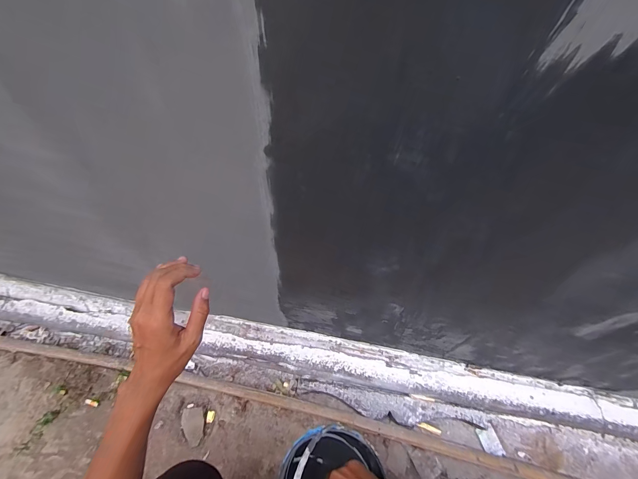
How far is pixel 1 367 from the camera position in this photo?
2.481ft

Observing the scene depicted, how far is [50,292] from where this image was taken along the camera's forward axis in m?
0.788

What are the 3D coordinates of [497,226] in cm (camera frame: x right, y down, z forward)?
(18.6, -1.4, 31.7)

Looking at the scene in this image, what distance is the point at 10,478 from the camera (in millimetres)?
637

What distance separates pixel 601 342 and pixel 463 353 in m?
0.237

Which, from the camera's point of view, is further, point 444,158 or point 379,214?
point 379,214

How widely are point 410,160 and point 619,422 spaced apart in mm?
886

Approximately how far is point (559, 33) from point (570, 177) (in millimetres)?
125

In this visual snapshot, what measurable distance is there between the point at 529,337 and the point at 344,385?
16.00 inches

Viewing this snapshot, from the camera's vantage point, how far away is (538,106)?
0.217 metres

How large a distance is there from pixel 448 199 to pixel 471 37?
0.486 ft

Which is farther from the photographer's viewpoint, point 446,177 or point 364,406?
point 364,406

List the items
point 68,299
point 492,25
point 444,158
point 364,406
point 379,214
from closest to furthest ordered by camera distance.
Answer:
point 492,25
point 444,158
point 379,214
point 364,406
point 68,299

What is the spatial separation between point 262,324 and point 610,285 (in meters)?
0.668

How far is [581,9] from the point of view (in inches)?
6.72

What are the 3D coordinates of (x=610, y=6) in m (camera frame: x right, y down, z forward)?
(0.161, -0.129, 0.168)

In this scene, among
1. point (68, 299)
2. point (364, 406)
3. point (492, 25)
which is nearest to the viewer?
point (492, 25)

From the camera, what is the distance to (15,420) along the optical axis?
2.287 feet

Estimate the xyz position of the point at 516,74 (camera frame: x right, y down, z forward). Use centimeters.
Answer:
(13.2, -11.0, 20.3)

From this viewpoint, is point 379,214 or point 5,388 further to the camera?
point 5,388

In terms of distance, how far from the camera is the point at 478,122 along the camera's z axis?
0.768 feet

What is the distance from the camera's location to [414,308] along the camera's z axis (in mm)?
543

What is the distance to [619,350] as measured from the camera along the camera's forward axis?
0.528 m
